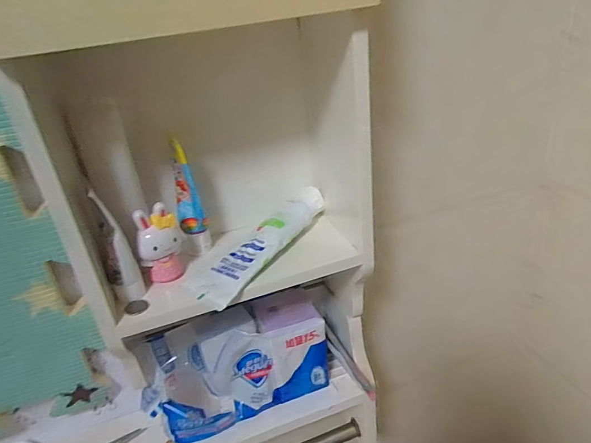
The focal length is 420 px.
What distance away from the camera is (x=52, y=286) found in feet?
1.272

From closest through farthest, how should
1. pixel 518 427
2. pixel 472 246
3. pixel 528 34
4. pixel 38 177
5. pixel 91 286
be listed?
pixel 38 177, pixel 91 286, pixel 528 34, pixel 472 246, pixel 518 427

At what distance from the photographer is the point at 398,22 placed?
422 mm

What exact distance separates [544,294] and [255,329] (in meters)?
0.477

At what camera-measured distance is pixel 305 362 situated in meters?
0.458

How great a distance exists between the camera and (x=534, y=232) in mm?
623

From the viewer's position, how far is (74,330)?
0.428 metres

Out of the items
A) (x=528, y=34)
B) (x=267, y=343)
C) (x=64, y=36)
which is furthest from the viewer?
(x=528, y=34)

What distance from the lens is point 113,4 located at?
0.743 ft

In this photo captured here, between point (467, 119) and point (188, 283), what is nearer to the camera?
point (188, 283)

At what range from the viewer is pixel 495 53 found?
19.21 inches

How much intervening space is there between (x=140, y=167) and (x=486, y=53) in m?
0.400

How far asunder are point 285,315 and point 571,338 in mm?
475

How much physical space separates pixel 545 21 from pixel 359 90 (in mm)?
330

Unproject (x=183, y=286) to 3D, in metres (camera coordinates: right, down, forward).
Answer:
(-0.097, 0.057, 0.366)

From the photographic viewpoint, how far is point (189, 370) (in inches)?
19.60

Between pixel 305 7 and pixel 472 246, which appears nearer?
pixel 305 7

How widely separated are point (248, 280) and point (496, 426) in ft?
2.820

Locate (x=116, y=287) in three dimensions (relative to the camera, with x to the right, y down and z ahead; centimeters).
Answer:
(-14.7, 5.5, 34.6)

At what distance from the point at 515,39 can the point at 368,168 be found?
291mm

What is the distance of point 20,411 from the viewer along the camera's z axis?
1.437 feet

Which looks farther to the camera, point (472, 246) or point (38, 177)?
point (472, 246)

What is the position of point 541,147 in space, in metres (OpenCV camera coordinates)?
(0.329, -0.100, 0.566)
